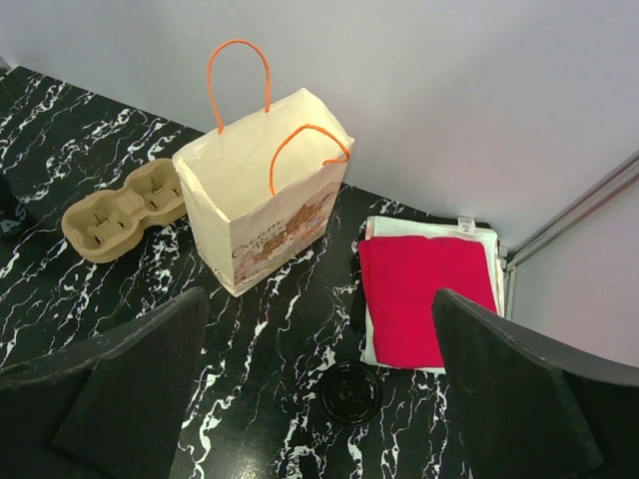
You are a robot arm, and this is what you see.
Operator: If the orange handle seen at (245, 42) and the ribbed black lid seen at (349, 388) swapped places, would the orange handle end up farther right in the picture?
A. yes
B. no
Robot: A.
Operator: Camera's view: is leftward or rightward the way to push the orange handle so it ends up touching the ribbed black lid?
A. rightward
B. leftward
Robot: A.
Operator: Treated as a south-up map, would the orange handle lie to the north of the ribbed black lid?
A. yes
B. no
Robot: B.
